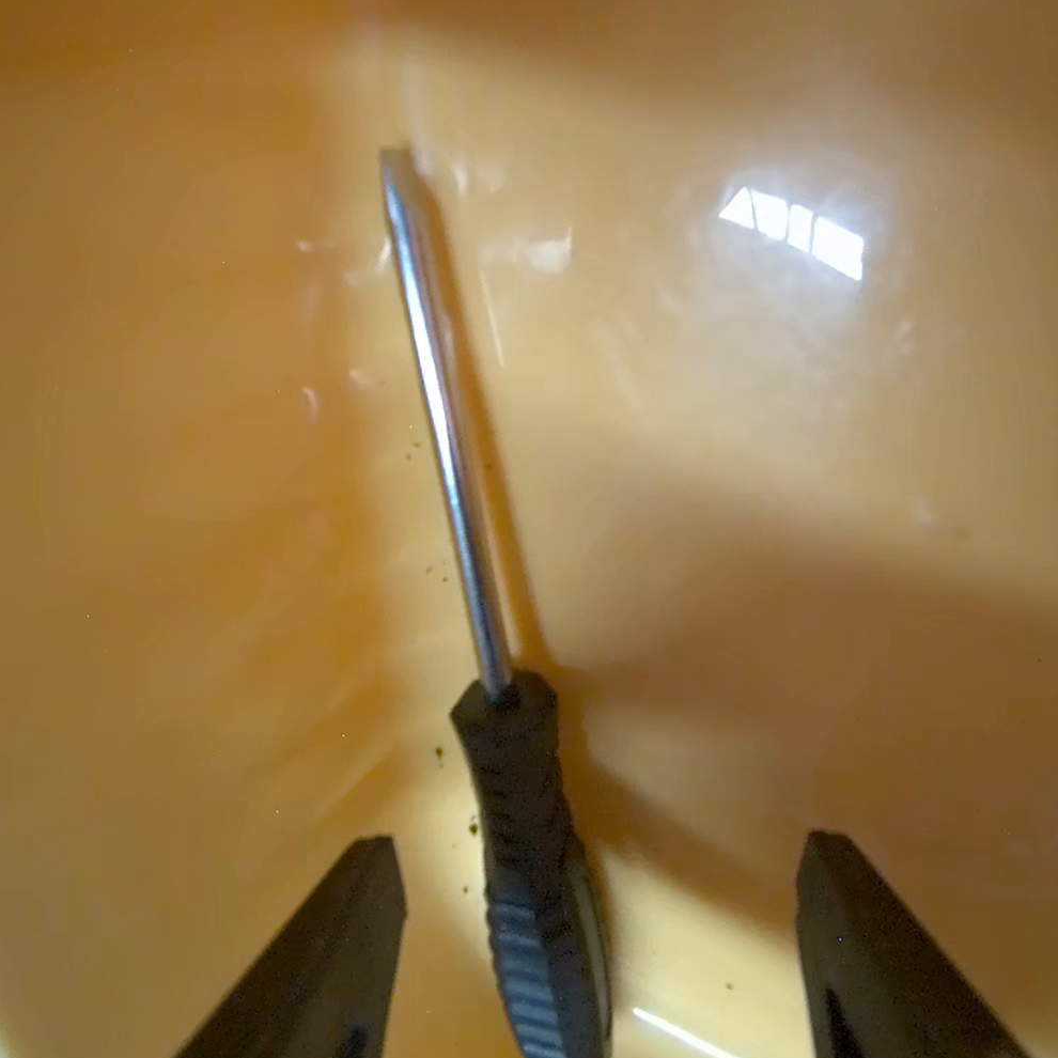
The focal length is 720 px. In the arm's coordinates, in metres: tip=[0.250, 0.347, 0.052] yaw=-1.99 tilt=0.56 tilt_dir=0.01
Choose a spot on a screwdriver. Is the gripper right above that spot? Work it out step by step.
Screwdriver: pixel (533, 876)
Going straight down, the gripper lands at: (634, 816)
Offset right in the image ≈ -0.013 m
Offset up in the image ≈ -0.007 m
Image right, in the arm's axes = (cos(yaw), sin(yaw)) = (cos(-1.99), sin(-1.99)) = (-0.407, -0.913)
Image up, in the arm's axes = (-sin(yaw), cos(yaw)) = (0.913, -0.407)
Move = offset right × image right + offset up × image up = -0.013 × (-0.407, -0.913) + (-0.007) × (0.913, -0.407) = (-0.001, 0.015) m
Goal = tip + move = (0.250, 0.347) + (-0.001, 0.015) = (0.249, 0.362) m
Length of the move = √((-0.001)² + 0.015²) = 0.015 m
Lined up (within 0.02 m)? 0.015 < 0.02, so yes
